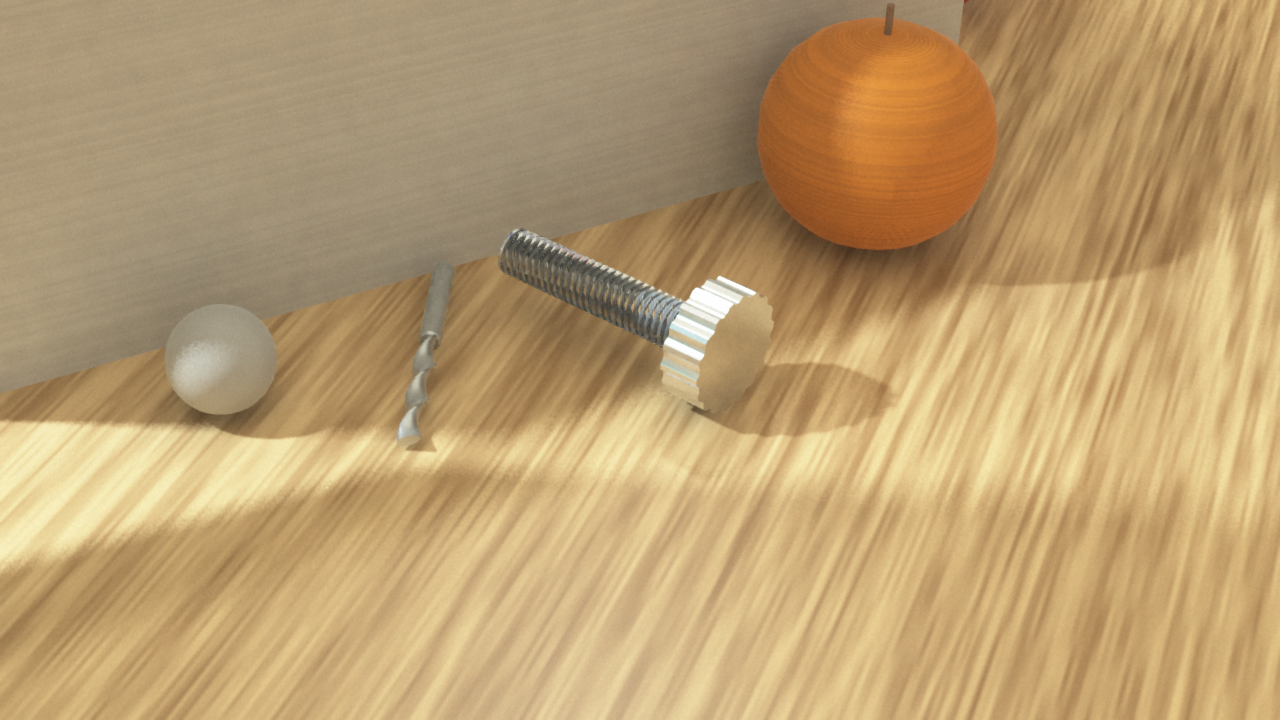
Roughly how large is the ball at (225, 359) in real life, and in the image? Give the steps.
Real span: about 3.1 cm
Edge pixels: (165, 359), (276, 359)
Span in the image = 276 - 165 = 111 px
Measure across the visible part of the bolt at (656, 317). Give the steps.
Real span: about 9.1 cm
Edge pixels: (500, 248), (762, 365)
Span in the image = sqrt((762 - 500)^2 + (365 - 248)^2) = 287 px
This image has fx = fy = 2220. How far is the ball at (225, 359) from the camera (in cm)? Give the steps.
Distance = focal length * real span / span in the image = 2220 * 3.1 / 111 = 62.0 cm
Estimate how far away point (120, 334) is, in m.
0.667
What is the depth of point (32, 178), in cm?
62.5
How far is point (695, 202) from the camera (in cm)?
76.3
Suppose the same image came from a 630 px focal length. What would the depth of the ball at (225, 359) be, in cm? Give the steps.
Distance = focal length * real span / span in the image = 630 * 3.1 / 111 = 17.6 cm
